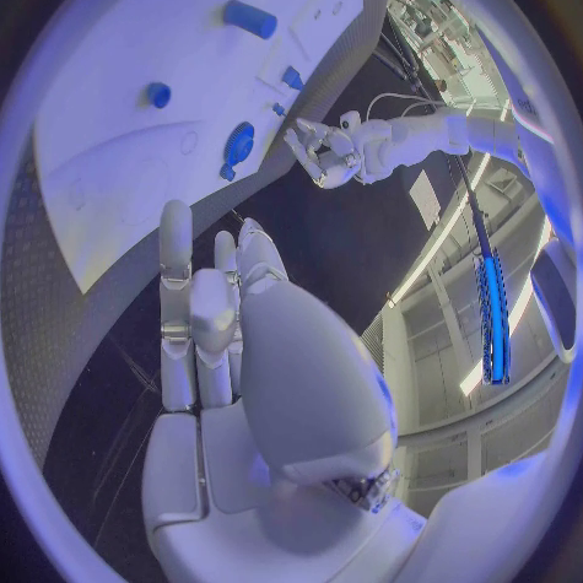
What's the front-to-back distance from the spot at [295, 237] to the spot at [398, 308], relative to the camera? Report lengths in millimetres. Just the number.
1639

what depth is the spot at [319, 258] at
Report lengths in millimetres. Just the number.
1052

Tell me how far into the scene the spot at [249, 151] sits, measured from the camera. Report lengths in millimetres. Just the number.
227

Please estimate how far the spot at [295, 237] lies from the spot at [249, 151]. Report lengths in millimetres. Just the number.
806

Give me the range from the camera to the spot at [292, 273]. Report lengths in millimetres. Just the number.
1070

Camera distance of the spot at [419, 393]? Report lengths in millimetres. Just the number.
1919

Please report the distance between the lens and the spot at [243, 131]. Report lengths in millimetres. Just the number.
190

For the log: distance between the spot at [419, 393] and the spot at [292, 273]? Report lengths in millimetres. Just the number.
2501

